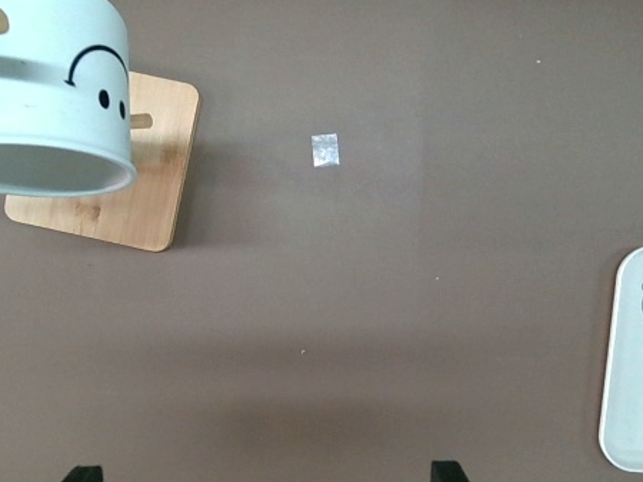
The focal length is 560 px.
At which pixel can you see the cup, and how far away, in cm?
[30, 82], 23.8 cm

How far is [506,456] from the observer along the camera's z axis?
1.758 feet

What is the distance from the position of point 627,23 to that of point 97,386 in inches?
24.10

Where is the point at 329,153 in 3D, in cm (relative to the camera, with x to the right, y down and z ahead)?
(0.7, -8.2, 52.9)

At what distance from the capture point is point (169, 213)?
0.519 metres

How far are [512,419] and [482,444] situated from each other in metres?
0.038

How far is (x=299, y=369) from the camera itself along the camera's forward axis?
1.745ft

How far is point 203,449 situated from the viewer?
532mm

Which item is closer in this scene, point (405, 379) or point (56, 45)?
point (56, 45)

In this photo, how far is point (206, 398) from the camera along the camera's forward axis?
0.531m

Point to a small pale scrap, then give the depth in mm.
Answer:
[327, 150], 529 mm

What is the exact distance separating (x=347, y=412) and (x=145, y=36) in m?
0.408

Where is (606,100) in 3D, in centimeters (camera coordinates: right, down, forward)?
(26.8, -13.1, 53.2)

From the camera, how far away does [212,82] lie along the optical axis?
20.75 inches

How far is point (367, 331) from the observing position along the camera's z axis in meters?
0.532

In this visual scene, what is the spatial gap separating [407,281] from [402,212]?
0.215ft

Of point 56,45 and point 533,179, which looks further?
point 533,179

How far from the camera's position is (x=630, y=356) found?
53.3cm
